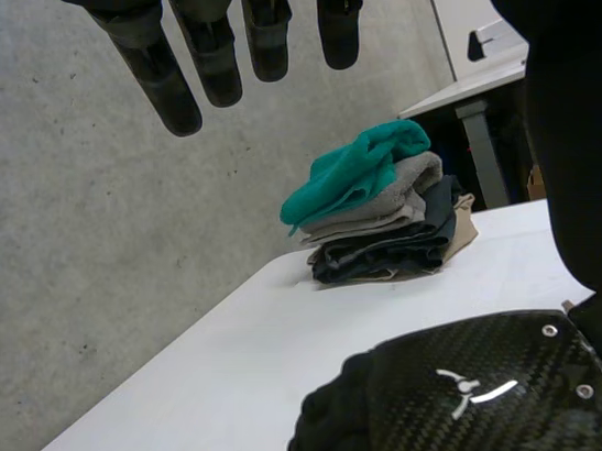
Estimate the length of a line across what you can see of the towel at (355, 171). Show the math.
Physical size ≈ 25.8 cm
Edges: (280, 216), (424, 132)
Apparent size = √((424 - 280)² + (216 - 132)²) = 167 px
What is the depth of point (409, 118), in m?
1.79
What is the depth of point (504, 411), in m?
0.16
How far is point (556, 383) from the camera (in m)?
0.16
